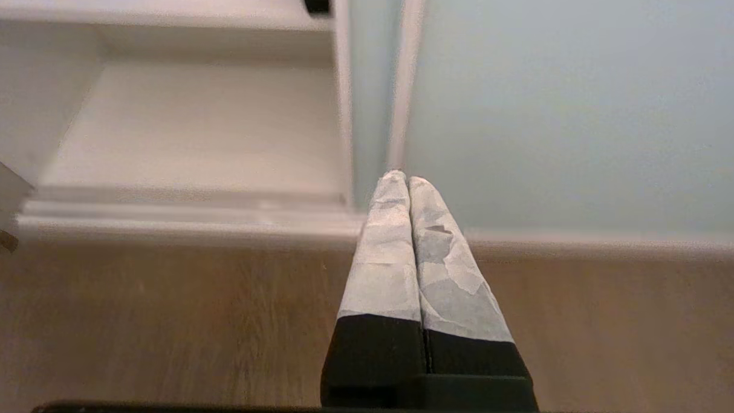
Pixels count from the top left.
When the door at <572, 110> and point <86, 49> are compared by camera distance, the farther is point <86, 49>.
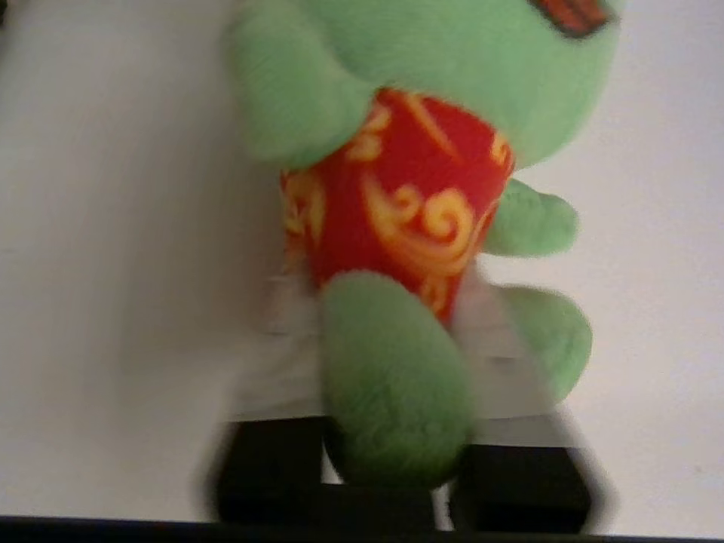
When point <691, 424> and point <679, 144> are compared by camera distance, the farther is point <679, 144>.
